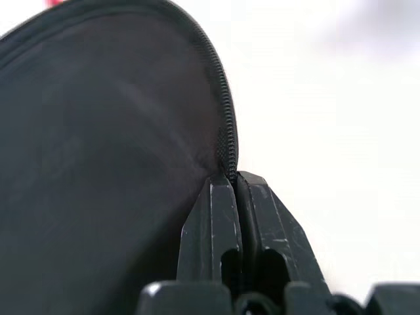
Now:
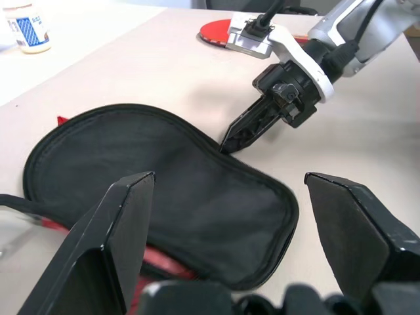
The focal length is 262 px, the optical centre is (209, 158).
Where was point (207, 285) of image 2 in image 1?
on the gripper
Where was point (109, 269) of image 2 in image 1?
on the gripper
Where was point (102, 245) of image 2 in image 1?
on the gripper
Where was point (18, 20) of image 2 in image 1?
out of view
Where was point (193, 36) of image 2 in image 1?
out of view
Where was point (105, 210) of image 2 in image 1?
on the gripper
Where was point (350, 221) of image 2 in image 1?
on the gripper
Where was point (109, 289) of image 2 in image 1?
on the gripper
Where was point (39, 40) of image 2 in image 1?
out of view
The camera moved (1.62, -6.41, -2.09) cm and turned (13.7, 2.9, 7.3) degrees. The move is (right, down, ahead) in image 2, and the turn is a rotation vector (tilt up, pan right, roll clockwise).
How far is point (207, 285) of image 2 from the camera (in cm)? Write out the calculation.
In image 1: it moves with the camera, so can't triangulate
Depth by eye: about 5.2 cm
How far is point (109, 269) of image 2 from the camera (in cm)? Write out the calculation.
In image 1: it moves with the camera, so can't triangulate
Depth by eye: about 6.1 cm
